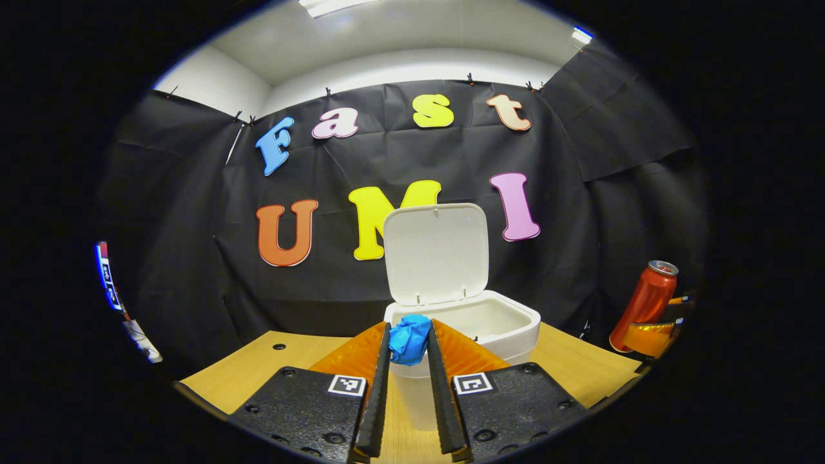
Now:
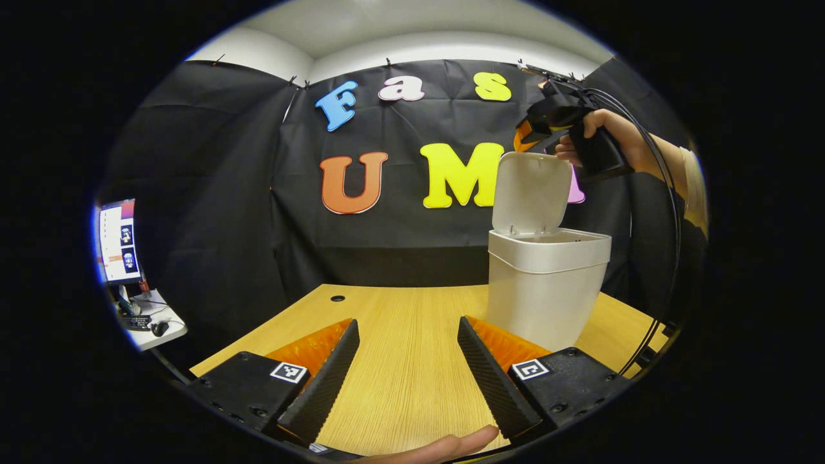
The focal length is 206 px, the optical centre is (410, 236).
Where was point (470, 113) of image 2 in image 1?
[406, 146]
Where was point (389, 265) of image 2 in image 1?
[325, 317]
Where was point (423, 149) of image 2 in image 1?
[351, 195]
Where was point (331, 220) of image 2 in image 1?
[268, 272]
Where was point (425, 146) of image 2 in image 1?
[354, 191]
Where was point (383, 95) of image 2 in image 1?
[316, 132]
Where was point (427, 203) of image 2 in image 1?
[357, 255]
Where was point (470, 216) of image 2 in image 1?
hidden
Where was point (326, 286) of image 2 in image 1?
[271, 333]
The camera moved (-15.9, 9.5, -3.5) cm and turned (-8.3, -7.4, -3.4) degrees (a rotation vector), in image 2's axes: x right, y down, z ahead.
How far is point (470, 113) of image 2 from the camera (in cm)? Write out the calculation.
Match in image 1: (406, 146)
Lens distortion: too large to triangulate
Depth by eye ≈ 72.8 cm
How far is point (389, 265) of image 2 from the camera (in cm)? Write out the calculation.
Match in image 1: (325, 317)
Lens distortion: too large to triangulate
Depth by eye ≈ 76.5 cm
